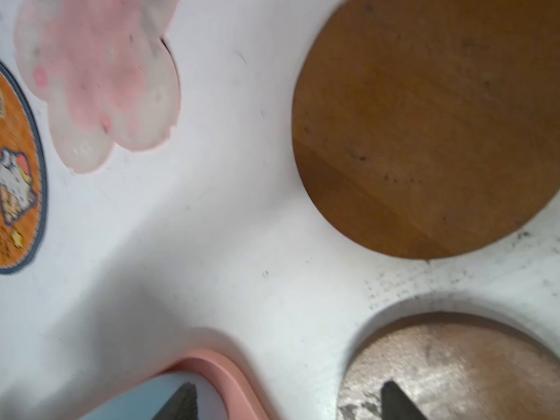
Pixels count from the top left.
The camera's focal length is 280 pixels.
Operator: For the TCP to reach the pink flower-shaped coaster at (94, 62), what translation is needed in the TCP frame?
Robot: 0.128 metres left; 0.102 metres up; 0.147 metres forward.
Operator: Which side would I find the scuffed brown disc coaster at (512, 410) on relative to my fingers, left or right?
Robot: Right.
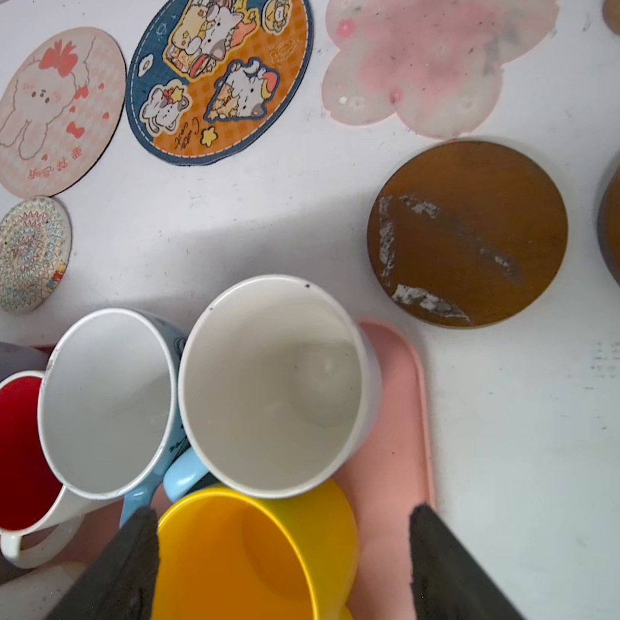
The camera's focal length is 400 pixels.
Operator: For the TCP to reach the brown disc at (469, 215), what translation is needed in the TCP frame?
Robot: 0.111 metres right; 0.021 metres up; 0.174 metres forward.
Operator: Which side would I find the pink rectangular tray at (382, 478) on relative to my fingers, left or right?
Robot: Right.
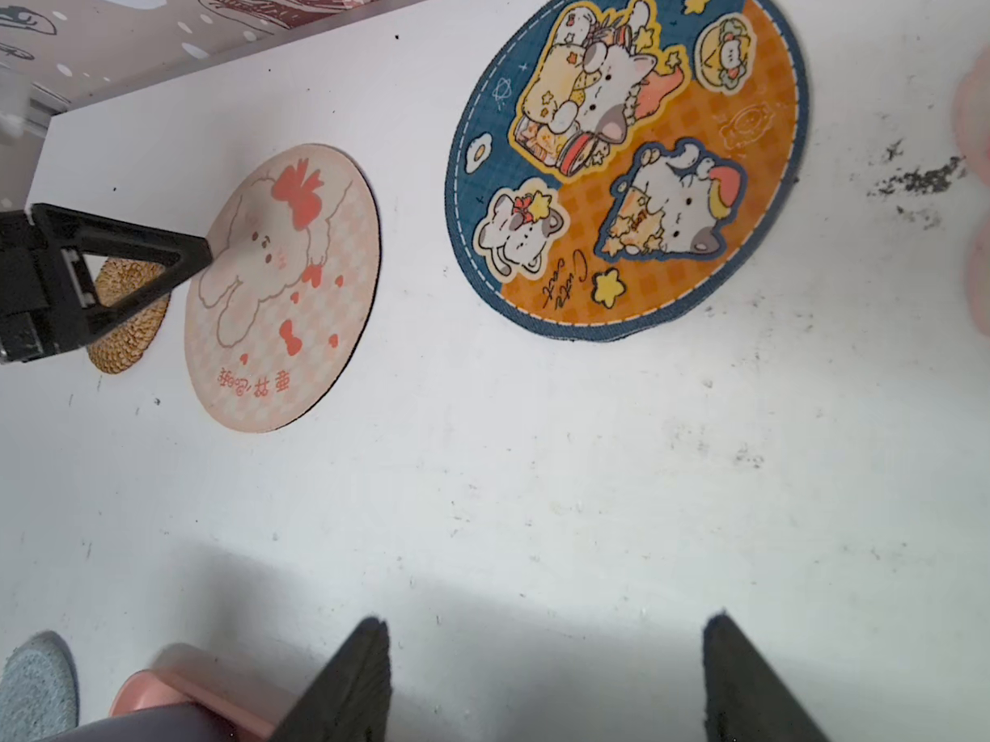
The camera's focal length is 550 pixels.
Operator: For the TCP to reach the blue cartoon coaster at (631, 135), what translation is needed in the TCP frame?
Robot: 0.040 metres right; 0.051 metres up; 0.208 metres forward.
